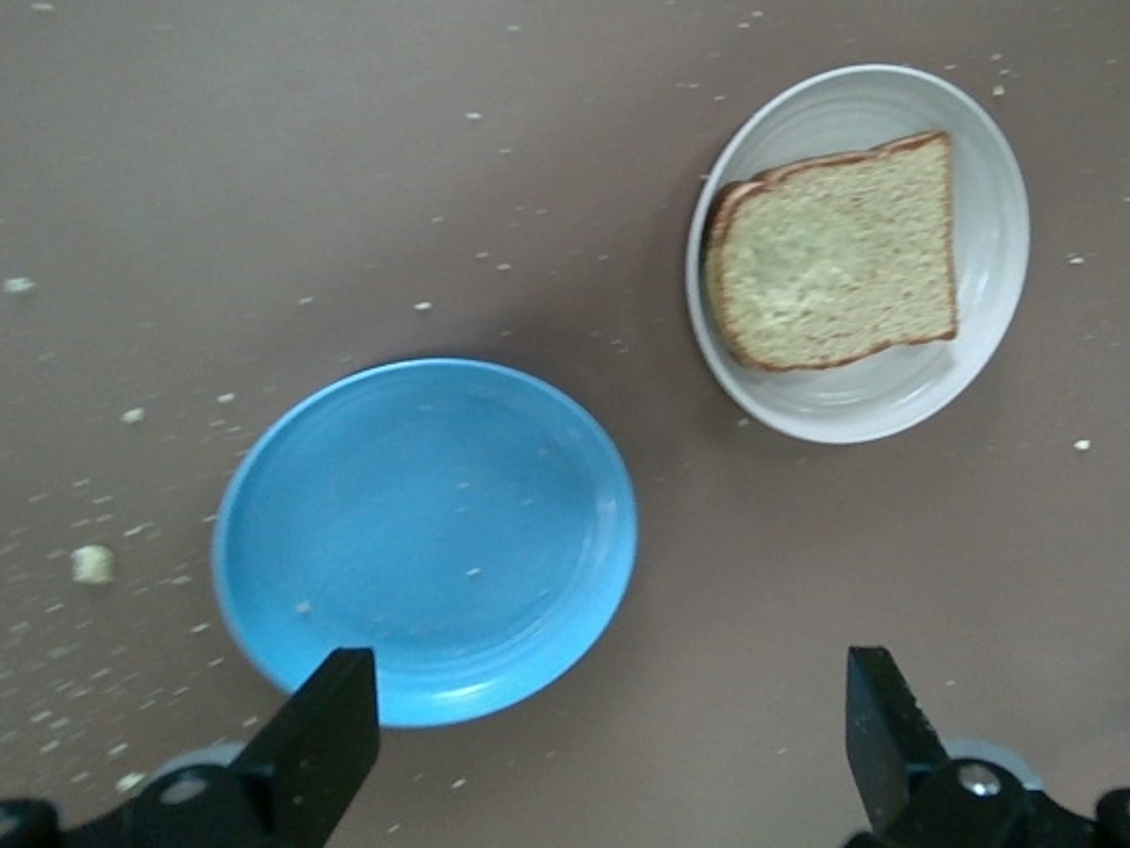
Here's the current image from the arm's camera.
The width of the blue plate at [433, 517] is 197 mm.
